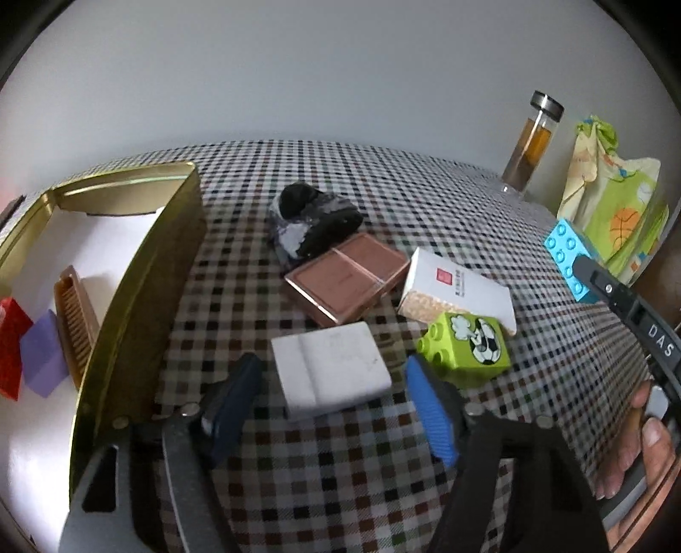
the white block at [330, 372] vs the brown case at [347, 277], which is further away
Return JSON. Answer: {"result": "brown case"}
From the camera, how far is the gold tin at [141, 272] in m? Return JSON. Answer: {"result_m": 0.089}
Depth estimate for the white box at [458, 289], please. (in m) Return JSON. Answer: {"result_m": 0.140}
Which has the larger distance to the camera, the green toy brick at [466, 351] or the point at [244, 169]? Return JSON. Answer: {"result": "point at [244, 169]"}
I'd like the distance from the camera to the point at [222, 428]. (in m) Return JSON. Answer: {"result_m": 0.063}
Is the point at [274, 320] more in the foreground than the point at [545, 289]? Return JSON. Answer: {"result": true}
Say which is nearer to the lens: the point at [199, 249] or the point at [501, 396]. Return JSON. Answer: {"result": "point at [501, 396]"}
